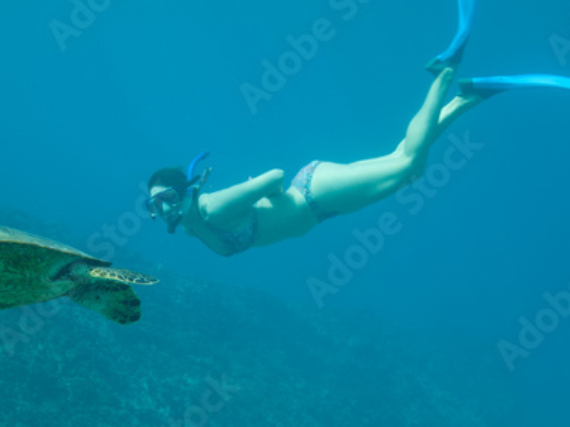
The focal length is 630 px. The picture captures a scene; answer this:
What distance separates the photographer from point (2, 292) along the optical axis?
13.3 feet

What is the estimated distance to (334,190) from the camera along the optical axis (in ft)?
29.9

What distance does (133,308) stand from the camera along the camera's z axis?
4213 mm

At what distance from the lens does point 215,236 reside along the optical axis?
9.00 metres

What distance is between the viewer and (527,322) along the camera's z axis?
4816 centimetres

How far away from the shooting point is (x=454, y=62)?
950 cm

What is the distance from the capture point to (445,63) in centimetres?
946

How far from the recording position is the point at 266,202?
8.96 m

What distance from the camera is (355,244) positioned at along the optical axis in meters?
53.2

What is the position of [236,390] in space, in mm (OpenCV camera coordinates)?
(-1162, 4111, 14187)
